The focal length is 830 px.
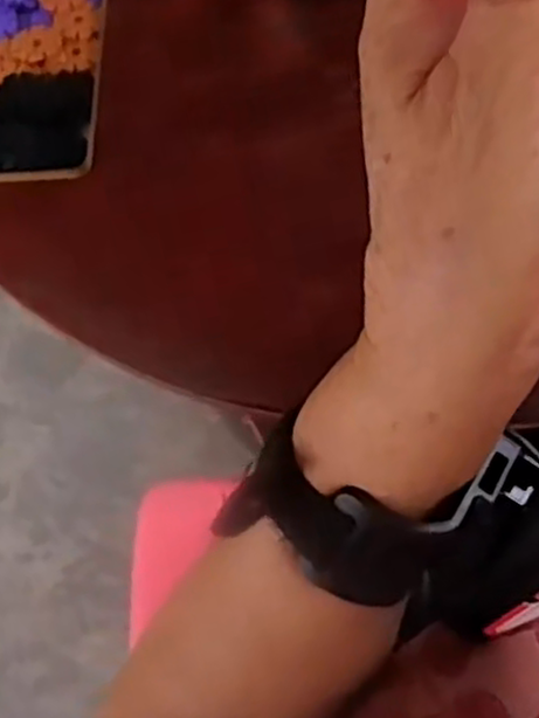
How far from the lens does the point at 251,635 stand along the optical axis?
0.250 meters

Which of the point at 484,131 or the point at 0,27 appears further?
the point at 0,27

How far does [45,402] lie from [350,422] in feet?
2.871

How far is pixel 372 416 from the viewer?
0.657ft

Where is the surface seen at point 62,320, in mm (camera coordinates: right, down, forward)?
(-118, -23, 478)

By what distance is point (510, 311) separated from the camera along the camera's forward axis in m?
0.183

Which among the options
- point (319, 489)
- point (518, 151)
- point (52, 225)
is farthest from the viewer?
point (52, 225)

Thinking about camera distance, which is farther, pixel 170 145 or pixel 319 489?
pixel 170 145

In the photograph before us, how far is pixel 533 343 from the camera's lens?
19.6 centimetres

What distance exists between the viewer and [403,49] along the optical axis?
0.180m

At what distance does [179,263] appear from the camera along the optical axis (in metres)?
0.478

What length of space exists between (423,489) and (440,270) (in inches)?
2.63

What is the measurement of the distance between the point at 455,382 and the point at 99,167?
357 mm

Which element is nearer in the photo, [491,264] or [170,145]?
[491,264]

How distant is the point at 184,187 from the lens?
18.99 inches

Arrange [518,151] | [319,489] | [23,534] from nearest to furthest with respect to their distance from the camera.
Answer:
1. [518,151]
2. [319,489]
3. [23,534]

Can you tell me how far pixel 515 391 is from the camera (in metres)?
0.205

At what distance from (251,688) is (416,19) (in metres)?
0.190

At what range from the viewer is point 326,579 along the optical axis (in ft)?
0.759

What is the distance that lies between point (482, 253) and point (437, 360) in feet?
0.089

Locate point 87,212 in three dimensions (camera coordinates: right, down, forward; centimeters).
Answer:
(-10.7, -8.7, 48.7)

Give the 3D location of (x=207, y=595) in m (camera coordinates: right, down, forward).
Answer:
(-0.019, 0.072, 0.259)
